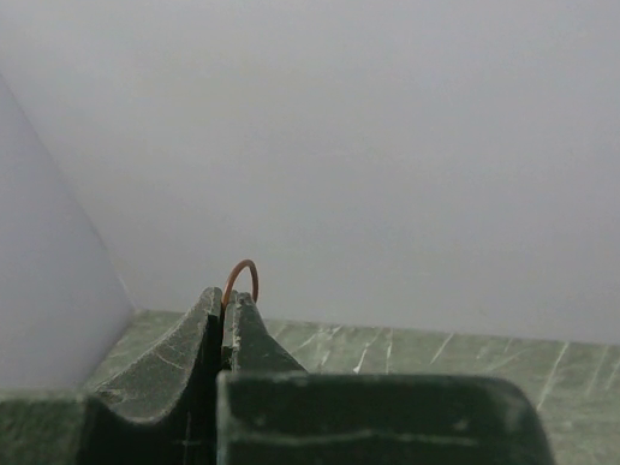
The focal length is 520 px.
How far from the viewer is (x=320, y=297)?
875 millimetres

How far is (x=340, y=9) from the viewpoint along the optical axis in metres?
0.591

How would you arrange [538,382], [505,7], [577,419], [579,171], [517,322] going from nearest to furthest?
[505,7] → [579,171] → [577,419] → [538,382] → [517,322]

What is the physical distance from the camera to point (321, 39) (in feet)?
2.028

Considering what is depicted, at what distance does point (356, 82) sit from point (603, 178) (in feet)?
0.960

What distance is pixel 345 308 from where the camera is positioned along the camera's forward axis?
0.868 metres

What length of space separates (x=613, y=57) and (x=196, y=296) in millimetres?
745

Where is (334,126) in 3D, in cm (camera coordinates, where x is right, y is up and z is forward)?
(3.0, 13.6, 68.3)

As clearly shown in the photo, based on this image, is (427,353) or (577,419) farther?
(427,353)

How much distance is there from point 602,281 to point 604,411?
154 millimetres

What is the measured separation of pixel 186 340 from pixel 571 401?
2.279 feet

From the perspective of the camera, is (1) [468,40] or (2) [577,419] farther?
(2) [577,419]

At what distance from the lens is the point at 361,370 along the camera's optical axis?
79.5 centimetres

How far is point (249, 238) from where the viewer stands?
0.854 meters

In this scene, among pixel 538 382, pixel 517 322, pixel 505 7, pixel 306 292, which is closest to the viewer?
pixel 505 7

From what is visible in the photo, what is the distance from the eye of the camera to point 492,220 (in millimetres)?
687

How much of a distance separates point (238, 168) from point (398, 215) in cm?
24.3

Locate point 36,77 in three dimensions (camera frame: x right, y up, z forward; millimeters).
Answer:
(-447, 255, 807)

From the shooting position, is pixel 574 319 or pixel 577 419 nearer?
pixel 577 419

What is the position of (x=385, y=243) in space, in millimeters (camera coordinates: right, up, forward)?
(105, -16, 765)

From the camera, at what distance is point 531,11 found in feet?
1.754

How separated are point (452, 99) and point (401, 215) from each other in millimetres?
176

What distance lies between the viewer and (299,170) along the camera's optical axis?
742mm
